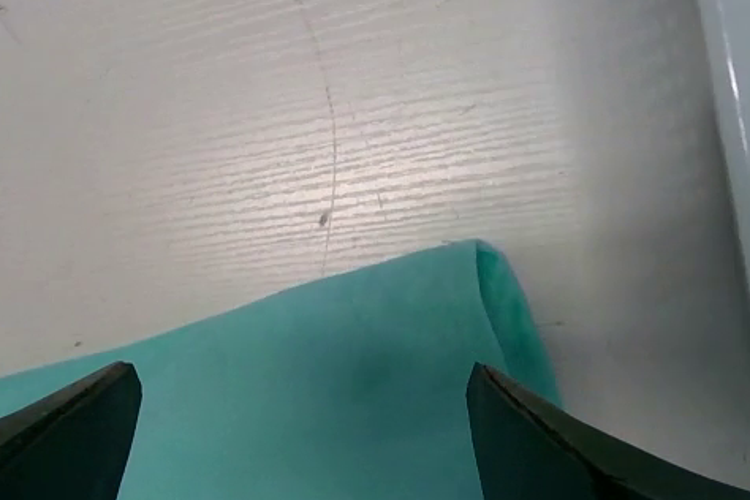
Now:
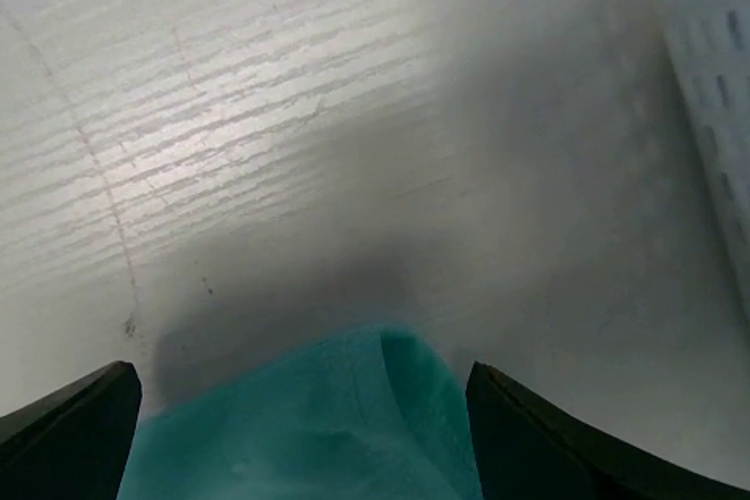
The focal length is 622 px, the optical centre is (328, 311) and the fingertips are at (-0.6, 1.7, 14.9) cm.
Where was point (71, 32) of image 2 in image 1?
[338, 32]
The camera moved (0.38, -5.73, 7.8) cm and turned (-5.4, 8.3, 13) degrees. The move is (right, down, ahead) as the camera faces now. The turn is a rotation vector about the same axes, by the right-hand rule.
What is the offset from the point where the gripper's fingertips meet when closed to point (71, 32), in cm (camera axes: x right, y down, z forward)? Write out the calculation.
In image 1: (338, 32)
Lens distortion: small
Corrected for the turn = (338, 32) rotated by (5.4, -8.3, -13) degrees = (172, -31)
Shift in x = 172 - 71 = 101 px
Pixels from centre = 172 - 328 = -156 px
Depth = (focal length * move right - pixels from centre * move ahead) / shift = (622 * 0.38 - (-156) * 7.8) / 101 = (236.36 - (-1216.8)) / 101 = 1453.16 / 101 = 14.4 cm
Right of the camera = (x - centre x) * depth / focal length = (71 - 328) * 14.4 / 622 = -5.9 cm
Down from the camera = (y - centre y) * depth / focal length = (32 - 311) * 14.4 / 622 = -6.5 cm
From the fingertips = (right, down, depth) - fingertips = (-5.9, -6.5, 14.4) - (-0.6, 1.7, 14.9) = (-5.3, -8.2, -0.5) cm
Between the fingers? no
